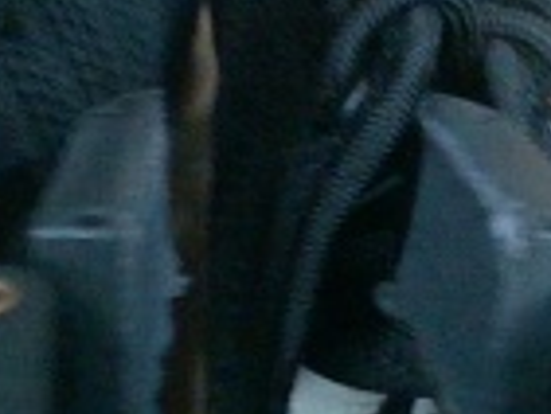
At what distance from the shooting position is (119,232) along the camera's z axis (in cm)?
7.7

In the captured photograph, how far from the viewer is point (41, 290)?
0.073 metres

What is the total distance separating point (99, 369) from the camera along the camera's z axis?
0.080 m

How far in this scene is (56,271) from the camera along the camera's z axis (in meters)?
0.077

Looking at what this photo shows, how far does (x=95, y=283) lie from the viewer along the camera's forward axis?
3.05 inches

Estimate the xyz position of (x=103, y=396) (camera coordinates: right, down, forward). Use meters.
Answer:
(-0.016, 0.018, 0.081)

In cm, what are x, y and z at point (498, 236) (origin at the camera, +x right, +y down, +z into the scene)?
(2.0, 0.3, 8.1)

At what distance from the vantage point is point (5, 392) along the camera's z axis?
0.062 meters

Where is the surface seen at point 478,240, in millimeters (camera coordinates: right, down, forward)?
(19, 3, 85)

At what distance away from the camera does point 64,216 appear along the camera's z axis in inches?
3.09

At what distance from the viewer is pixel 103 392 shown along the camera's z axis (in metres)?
0.081

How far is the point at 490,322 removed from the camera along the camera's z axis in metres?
0.083
